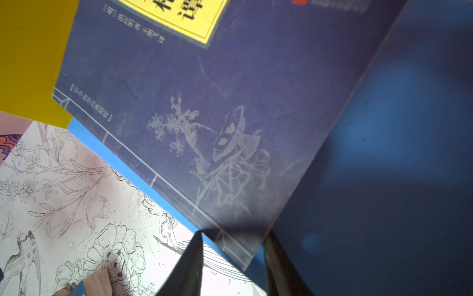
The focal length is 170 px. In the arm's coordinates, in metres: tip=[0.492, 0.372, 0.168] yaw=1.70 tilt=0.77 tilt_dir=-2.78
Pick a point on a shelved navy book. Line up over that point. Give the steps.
Shelved navy book: pixel (211, 88)
Going straight down, the gripper lands at: (230, 239)
Gap right in the image ≈ -0.005 m
Gap up in the image ≈ 0.076 m
Image right, in the arm's axes = (cos(yaw), sin(yaw)) = (cos(1.70), sin(1.70)) = (-0.129, 0.992)
Image up, in the arm's axes = (-sin(yaw), cos(yaw)) = (-0.992, -0.129)
Move = gap right · image right + gap up · image up = -0.005 · (-0.129, 0.992) + 0.076 · (-0.992, -0.129) = (-0.075, -0.015) m
Goal = tip + move = (0.492, 0.372) + (-0.075, -0.015) = (0.417, 0.357) m
Distance to move = √((-0.075)² + (-0.015)²) = 0.076 m
Lined up already (within 0.02 m)? 0.076 ≥ 0.02, so no
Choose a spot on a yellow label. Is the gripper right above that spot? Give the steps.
Yellow label: pixel (191, 16)
Going straight down, the gripper lands at: (230, 239)
Gap right in the image ≈ -0.016 m
Gap up in the image ≈ 0.118 m
Image right, in the arm's axes = (cos(yaw), sin(yaw)) = (cos(1.70), sin(1.70)) = (-0.129, 0.992)
Image up, in the arm's axes = (-sin(yaw), cos(yaw)) = (-0.992, -0.129)
Move = gap right · image right + gap up · image up = -0.016 · (-0.129, 0.992) + 0.118 · (-0.992, -0.129) = (-0.115, -0.031) m
Goal = tip + move = (0.492, 0.372) + (-0.115, -0.031) = (0.377, 0.341) m
Distance to move = √((-0.115)² + (-0.031)²) = 0.119 m
Lined up (within 0.02 m)? 0.119 ≥ 0.02, so no
